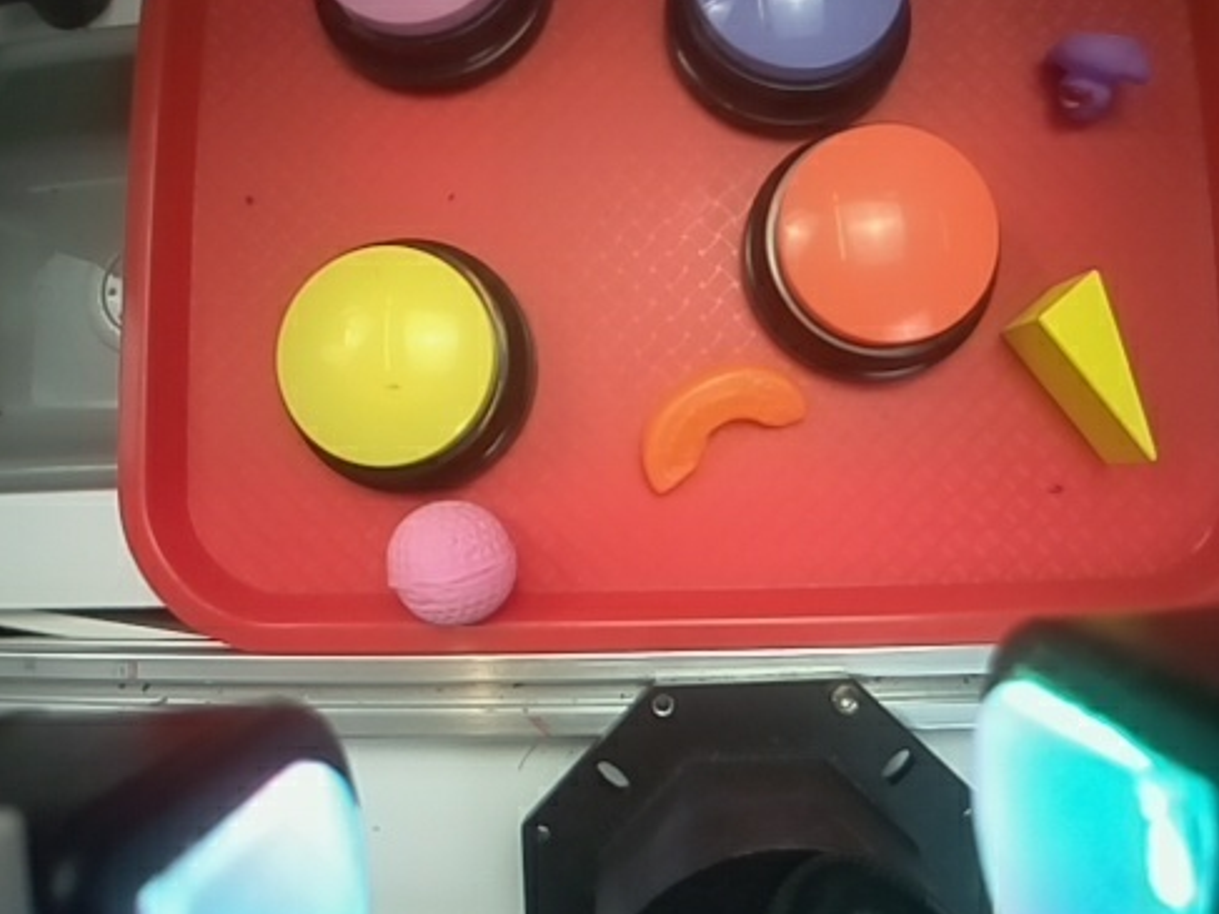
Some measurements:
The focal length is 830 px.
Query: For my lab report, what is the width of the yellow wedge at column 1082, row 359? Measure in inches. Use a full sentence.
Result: The breadth of the yellow wedge at column 1082, row 359 is about 1.1 in.
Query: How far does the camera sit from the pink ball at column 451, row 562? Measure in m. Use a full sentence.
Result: Along the camera's viewing axis, the pink ball at column 451, row 562 is 0.253 m out.
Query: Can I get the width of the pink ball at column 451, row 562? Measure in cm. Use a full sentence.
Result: The breadth of the pink ball at column 451, row 562 is about 4.0 cm.
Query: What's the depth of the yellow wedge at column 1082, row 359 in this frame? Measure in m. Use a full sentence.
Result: The z-distance from the camera to the yellow wedge at column 1082, row 359 is 0.267 m.
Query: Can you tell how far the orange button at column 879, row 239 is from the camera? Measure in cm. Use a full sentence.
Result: The distance between the lens and the orange button at column 879, row 239 is 26.4 cm.
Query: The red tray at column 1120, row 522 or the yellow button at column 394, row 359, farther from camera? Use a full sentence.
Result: For the red tray at column 1120, row 522 versus the yellow button at column 394, row 359, the deeper object is the red tray.
